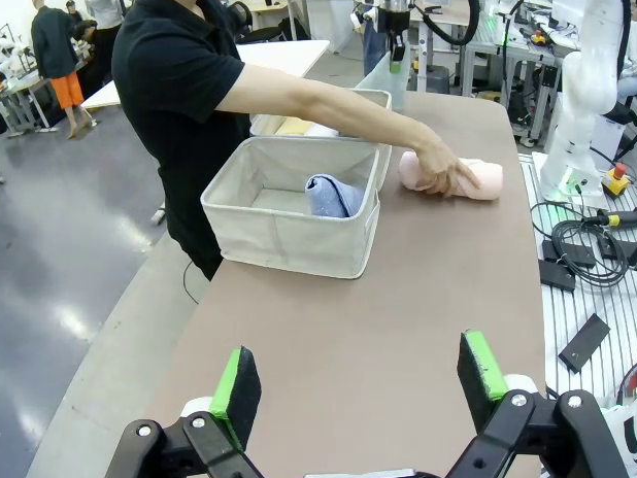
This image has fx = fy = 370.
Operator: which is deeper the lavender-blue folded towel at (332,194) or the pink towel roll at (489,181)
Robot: the pink towel roll
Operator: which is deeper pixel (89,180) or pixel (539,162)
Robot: pixel (89,180)
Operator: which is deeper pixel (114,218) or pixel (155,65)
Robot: pixel (114,218)
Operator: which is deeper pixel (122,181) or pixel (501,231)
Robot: pixel (122,181)
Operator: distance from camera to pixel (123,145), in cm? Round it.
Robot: around 297 centimetres
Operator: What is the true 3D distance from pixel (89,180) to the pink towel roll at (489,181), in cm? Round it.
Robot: around 299 centimetres
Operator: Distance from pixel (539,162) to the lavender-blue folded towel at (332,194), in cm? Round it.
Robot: around 86 centimetres
